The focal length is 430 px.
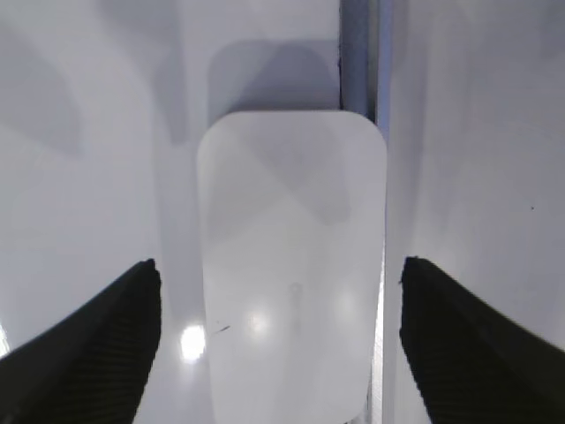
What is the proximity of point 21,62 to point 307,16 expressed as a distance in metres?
0.100

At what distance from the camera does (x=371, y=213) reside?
0.147 metres

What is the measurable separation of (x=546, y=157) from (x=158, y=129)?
0.164 meters

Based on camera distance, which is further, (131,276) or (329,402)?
(329,402)

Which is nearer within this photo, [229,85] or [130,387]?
[130,387]

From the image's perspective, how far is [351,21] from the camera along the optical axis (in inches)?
6.18

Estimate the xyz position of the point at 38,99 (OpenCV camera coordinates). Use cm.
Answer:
(-8.7, -3.4, 15.4)

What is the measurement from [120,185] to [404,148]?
11.6 cm

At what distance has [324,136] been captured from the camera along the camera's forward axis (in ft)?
0.454

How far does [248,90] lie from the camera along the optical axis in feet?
0.528

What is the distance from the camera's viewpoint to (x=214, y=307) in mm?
153

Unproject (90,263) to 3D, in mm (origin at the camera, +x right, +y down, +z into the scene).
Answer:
(-80, 28, 180)

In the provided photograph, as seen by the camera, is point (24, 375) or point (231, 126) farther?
point (231, 126)

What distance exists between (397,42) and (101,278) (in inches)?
6.01

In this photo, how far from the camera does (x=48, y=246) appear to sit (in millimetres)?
175

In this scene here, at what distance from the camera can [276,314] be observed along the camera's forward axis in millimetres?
156

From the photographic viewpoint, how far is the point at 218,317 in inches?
6.09
